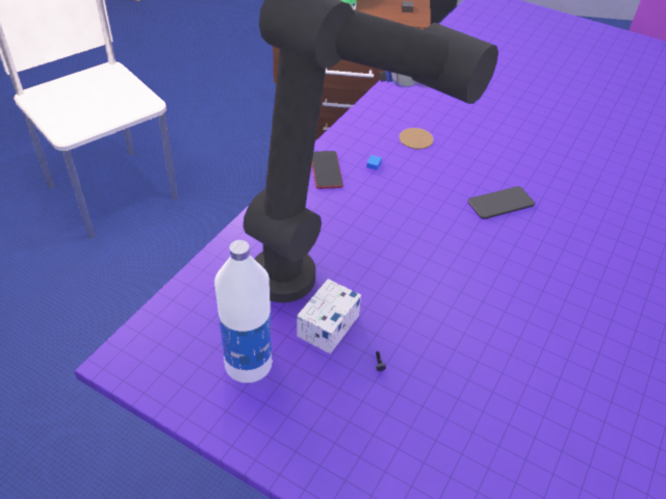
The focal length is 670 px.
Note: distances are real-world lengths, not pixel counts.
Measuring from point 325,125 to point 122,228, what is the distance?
92.2 cm

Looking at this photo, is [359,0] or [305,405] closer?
[305,405]

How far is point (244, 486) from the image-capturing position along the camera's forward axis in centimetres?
198.7

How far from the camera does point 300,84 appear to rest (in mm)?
1082

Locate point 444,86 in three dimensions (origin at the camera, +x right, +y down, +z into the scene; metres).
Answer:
(0.188, -0.274, 1.129)

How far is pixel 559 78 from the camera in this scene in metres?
2.030

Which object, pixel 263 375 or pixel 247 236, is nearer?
pixel 263 375

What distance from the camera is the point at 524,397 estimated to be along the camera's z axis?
4.059 ft

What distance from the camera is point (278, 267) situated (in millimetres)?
1331

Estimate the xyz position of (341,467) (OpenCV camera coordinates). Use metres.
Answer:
(0.015, 0.365, 1.126)

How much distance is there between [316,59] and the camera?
102.7cm

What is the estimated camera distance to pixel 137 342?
50.58 inches

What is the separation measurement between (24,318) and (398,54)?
6.082ft

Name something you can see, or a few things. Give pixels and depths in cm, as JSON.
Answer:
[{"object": "coaster", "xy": [416, 138], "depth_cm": 177.6}, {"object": "box", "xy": [328, 316], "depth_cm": 126.5}, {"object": "bottle", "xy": [245, 315], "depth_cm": 109.3}, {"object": "phone", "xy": [501, 202], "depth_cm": 160.6}]

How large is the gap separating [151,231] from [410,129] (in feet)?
4.371

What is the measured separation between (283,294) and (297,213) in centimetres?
18.8

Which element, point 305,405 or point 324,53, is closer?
point 324,53

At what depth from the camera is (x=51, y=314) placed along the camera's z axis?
2.398 meters
